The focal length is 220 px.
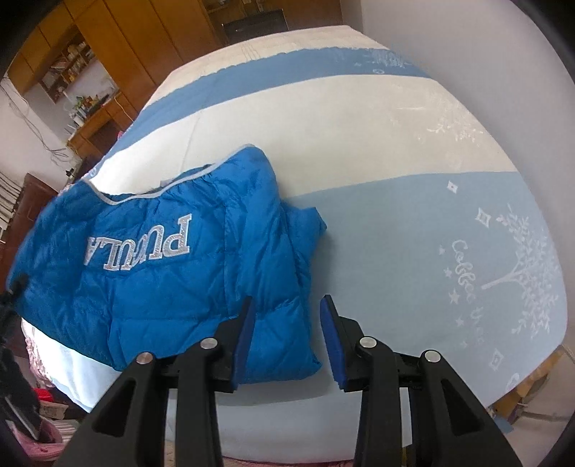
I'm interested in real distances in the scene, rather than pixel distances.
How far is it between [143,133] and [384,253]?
0.69 meters

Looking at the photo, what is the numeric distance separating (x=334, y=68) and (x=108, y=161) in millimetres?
732

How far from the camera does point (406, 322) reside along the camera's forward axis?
192 mm

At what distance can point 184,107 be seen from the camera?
48.8 centimetres

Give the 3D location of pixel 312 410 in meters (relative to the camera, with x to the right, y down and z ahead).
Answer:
(0.024, 0.165, 0.174)

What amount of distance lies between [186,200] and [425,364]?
29.0 centimetres

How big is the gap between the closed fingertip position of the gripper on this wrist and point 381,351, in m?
0.07

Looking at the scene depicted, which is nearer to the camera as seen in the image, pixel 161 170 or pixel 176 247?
pixel 176 247

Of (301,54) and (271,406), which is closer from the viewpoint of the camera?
(271,406)

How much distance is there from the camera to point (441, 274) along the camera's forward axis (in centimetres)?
20.1

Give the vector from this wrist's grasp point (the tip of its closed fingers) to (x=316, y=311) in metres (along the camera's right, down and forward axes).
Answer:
(0.028, 0.032, 0.087)

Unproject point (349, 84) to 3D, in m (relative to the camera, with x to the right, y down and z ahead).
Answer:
(0.133, -0.354, 0.381)

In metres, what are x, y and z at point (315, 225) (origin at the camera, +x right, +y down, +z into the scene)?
(0.028, -0.020, 0.228)

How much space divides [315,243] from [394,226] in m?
0.10

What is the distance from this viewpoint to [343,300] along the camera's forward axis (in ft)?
0.71

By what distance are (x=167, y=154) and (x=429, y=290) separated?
0.52 meters

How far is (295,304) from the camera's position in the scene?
0.19 meters

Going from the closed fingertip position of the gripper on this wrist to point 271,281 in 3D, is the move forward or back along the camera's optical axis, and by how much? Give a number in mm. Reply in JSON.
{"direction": "forward", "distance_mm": 68}

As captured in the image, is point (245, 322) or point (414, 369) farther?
point (245, 322)

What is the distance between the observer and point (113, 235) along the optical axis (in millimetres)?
265

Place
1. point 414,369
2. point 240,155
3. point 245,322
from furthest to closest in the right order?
point 240,155 → point 245,322 → point 414,369

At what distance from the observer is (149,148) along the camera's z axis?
44.2cm

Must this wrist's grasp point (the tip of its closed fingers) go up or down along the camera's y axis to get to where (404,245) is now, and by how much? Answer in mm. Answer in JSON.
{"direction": "up", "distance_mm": 35}

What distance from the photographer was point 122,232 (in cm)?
26.8

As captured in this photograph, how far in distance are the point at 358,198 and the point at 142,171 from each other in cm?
45.4

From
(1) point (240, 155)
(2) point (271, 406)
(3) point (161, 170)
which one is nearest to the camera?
(2) point (271, 406)

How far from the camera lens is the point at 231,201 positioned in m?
0.25
